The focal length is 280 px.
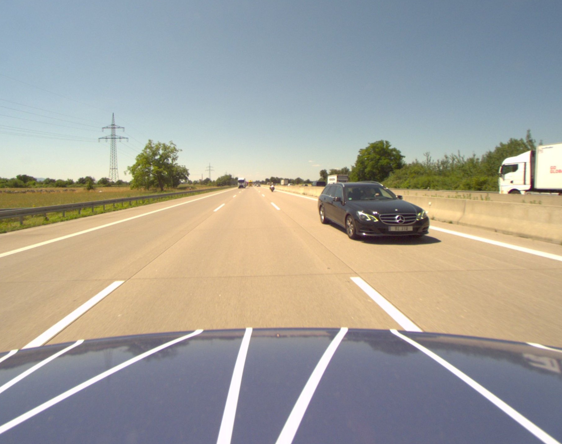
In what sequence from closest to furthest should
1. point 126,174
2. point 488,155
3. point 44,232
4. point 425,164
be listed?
point 44,232
point 488,155
point 126,174
point 425,164

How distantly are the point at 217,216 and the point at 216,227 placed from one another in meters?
3.65

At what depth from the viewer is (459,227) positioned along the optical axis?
9.84 metres

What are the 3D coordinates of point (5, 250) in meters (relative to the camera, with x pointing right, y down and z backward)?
(-7.77, 0.83, -7.19)

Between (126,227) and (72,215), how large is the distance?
6.84 m

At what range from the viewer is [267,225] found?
36.0ft

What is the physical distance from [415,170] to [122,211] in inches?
2302

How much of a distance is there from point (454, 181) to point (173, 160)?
5481cm

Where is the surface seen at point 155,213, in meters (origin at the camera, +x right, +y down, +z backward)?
(-7.56, -0.47, -16.06)

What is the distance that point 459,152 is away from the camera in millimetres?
48909

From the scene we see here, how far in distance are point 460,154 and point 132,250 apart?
54.6 metres

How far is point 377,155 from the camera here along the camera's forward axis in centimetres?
7454

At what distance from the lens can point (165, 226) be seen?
11.2m

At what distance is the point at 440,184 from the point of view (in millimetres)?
49234

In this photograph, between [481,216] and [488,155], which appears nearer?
[481,216]

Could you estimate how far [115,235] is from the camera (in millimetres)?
9211

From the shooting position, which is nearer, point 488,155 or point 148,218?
point 148,218

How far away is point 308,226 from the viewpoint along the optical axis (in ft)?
34.8

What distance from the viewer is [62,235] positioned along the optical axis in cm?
930

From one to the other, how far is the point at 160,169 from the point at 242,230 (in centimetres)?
5209

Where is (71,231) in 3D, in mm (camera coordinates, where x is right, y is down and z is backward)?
(-8136, 404, -10099)

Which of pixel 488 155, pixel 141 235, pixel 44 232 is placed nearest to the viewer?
pixel 141 235

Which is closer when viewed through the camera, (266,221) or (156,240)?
(156,240)
